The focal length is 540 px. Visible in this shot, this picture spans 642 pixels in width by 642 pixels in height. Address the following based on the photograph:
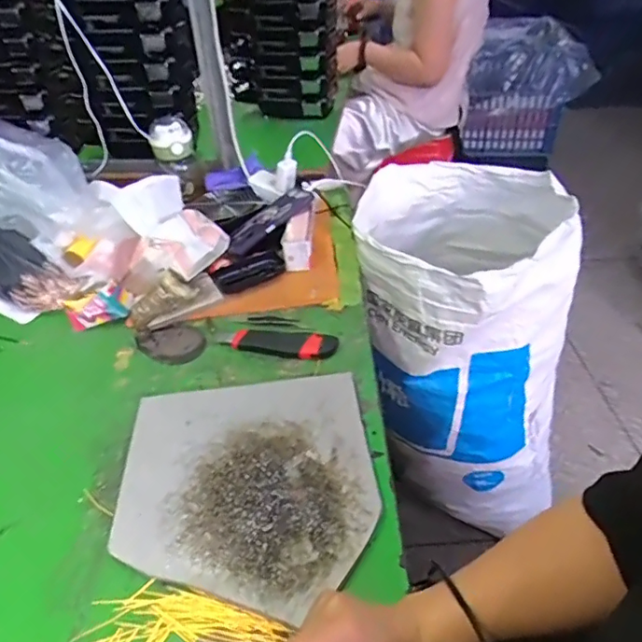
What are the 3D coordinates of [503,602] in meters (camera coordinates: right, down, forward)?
(0.133, 0.205, 0.393)

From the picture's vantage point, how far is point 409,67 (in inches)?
80.77

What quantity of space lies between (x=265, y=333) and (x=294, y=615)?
1.244 feet

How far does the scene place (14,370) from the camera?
73.3 cm

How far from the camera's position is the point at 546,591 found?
1.259 feet

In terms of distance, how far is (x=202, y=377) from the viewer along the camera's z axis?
2.277 feet

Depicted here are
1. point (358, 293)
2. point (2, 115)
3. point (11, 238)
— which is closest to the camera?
point (358, 293)

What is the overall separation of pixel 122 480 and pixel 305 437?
19.8 centimetres

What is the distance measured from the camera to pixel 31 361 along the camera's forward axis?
2.442 ft

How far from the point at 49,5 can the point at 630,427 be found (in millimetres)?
1724

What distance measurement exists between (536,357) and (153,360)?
2.000 ft

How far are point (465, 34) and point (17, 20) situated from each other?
169.0cm

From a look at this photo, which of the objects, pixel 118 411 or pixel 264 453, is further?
pixel 118 411

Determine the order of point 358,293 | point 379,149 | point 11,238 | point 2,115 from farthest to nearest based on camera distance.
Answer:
point 379,149 > point 2,115 > point 11,238 > point 358,293

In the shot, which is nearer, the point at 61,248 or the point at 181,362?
the point at 181,362

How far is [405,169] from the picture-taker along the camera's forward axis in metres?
1.020

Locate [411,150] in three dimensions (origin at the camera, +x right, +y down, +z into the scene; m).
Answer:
(0.345, -0.653, 2.065)

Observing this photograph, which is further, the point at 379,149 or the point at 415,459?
the point at 379,149

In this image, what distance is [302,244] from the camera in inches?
33.11

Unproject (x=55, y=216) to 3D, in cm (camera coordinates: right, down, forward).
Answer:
(-37.9, -14.9, 76.9)

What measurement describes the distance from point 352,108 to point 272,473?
1.743 metres

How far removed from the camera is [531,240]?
3.225ft

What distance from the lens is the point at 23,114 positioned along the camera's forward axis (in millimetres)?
1319
